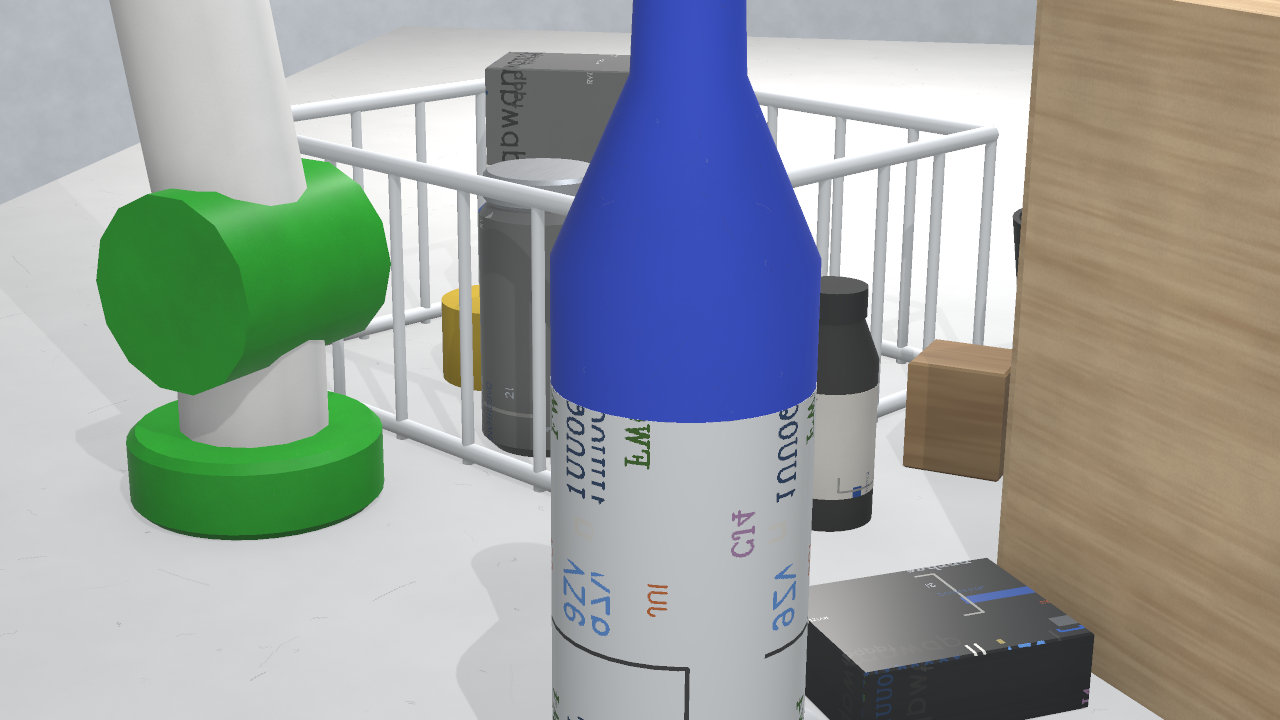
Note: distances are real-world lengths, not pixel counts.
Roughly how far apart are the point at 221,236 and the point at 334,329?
0.08 metres

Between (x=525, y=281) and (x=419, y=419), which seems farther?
(x=419, y=419)

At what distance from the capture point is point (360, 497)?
0.82 metres

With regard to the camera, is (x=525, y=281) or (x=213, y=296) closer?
(x=213, y=296)

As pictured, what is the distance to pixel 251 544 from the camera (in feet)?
2.61

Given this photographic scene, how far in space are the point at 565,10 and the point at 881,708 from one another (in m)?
2.97

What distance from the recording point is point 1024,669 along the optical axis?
644mm

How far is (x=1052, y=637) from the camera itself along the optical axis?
64.7cm

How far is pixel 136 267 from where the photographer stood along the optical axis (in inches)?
30.90

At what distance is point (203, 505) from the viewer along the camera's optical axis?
0.79m

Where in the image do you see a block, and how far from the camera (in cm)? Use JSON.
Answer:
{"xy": [958, 410], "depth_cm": 86.9}

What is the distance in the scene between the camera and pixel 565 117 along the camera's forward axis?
1008mm

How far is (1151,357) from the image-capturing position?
63.5 cm

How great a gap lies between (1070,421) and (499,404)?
1.013 feet

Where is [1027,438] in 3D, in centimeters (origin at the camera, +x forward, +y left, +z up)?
(70.5, -14.7, -3.0)

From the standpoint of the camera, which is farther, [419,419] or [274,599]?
[419,419]

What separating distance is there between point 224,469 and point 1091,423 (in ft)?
1.18

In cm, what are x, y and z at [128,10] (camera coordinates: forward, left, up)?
(76.8, 21.1, 14.4)
